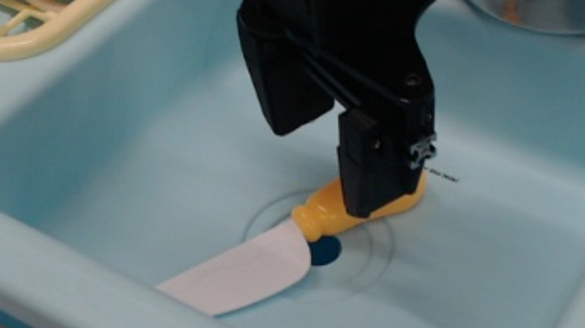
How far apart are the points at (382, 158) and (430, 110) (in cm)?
2.1
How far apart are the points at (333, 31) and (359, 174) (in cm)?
4.6
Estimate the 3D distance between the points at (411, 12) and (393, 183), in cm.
6.0
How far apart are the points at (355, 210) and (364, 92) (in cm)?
4.4
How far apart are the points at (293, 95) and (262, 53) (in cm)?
2.7
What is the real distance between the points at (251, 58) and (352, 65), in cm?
6.7
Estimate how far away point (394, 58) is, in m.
0.310
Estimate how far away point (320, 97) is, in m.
0.389
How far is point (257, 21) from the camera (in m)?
0.355
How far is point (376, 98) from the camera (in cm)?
31.4
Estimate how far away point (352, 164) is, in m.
0.328
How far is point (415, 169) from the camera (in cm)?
34.7
